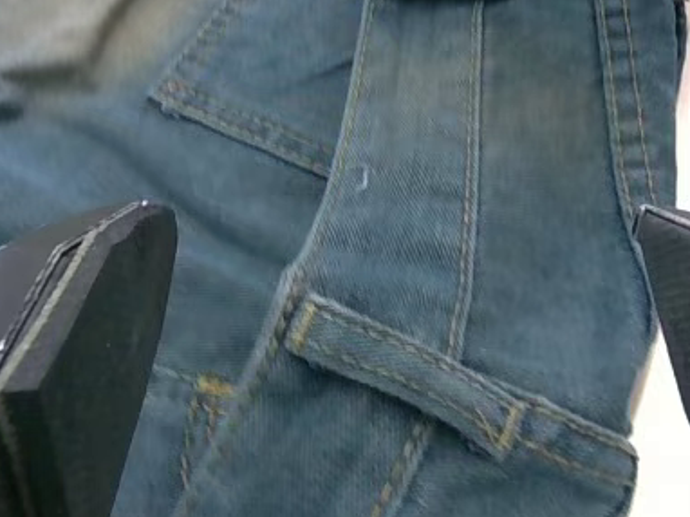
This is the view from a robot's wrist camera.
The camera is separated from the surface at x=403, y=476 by 18.4 cm.
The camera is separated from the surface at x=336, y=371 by 19.7 cm.
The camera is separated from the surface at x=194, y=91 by 26.2 cm.
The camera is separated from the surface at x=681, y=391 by 9.2 cm.
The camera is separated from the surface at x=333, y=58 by 26.5 cm.
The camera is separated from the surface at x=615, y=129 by 23.7 cm.
